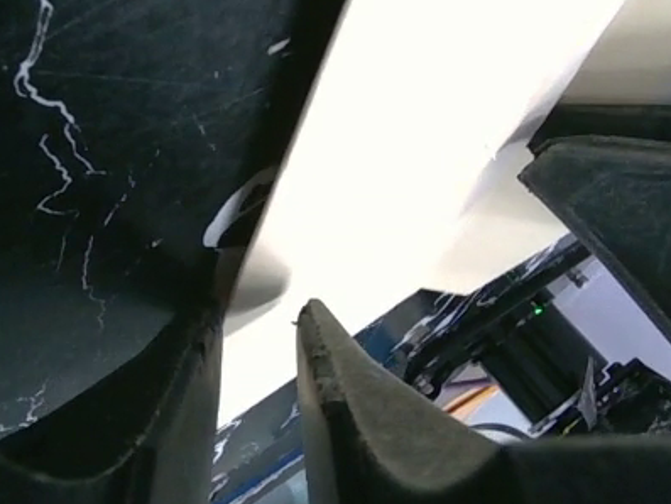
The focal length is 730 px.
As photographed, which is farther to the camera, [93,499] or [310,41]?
[310,41]

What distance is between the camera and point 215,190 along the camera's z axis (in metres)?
0.12

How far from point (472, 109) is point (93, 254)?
0.08 meters

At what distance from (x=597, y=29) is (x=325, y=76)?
0.255 ft

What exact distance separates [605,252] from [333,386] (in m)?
0.11

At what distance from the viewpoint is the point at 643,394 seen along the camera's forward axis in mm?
442

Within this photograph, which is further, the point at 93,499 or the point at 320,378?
the point at 320,378

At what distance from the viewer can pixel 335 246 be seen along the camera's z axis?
0.16 meters

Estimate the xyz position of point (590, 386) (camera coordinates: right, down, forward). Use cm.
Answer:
(15.2, 8.0, 46.0)

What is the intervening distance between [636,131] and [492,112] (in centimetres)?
5.3

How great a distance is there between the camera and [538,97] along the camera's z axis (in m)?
0.17

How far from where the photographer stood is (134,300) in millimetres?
127

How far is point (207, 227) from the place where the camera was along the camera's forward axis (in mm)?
123

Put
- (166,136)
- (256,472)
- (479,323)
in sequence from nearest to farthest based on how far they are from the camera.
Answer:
(166,136) < (256,472) < (479,323)

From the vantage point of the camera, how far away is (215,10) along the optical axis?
8.2 centimetres

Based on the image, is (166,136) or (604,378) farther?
(604,378)

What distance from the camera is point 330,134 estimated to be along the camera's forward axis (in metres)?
0.12

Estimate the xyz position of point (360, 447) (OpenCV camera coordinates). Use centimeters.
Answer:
(0.2, 1.8, 7.0)

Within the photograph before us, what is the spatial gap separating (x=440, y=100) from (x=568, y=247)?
379 millimetres

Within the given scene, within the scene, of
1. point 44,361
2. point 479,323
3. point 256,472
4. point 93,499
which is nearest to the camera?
point 93,499

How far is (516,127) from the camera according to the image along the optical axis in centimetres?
17.3

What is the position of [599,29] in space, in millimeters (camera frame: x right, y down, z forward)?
(55, -46, 155)
